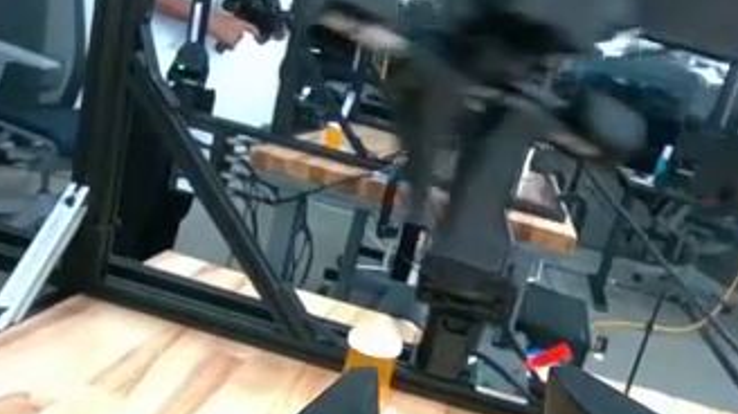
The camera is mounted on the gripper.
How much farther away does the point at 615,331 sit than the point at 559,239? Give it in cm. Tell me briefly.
Approximately 183 centimetres.
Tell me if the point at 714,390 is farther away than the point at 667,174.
no
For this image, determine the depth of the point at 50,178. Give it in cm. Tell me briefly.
Roughly 335 centimetres.
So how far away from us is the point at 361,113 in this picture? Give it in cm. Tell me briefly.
I'd say 221 centimetres.
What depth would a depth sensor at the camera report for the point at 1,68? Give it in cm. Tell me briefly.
It's about 294 centimetres away.
